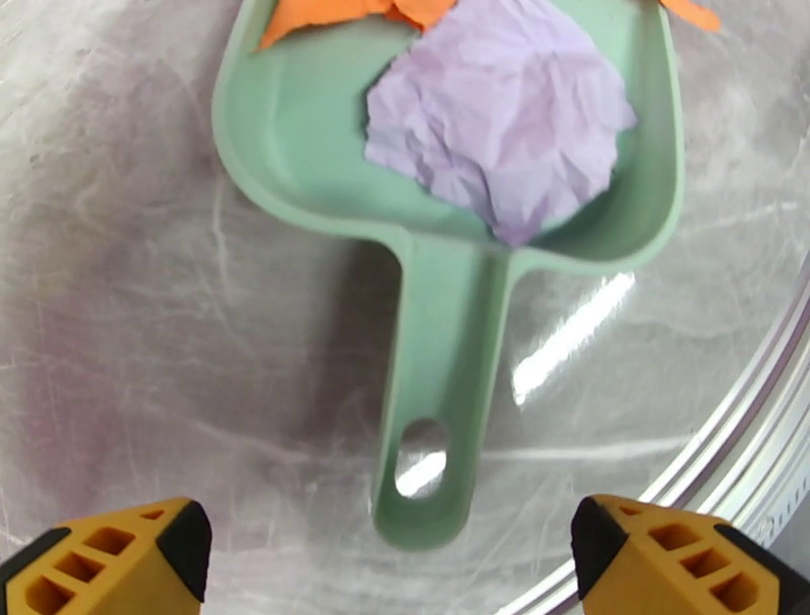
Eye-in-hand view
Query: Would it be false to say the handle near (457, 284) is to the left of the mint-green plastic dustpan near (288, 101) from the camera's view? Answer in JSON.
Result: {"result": "yes"}
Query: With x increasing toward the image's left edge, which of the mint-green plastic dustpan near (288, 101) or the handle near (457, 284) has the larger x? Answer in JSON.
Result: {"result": "the mint-green plastic dustpan"}
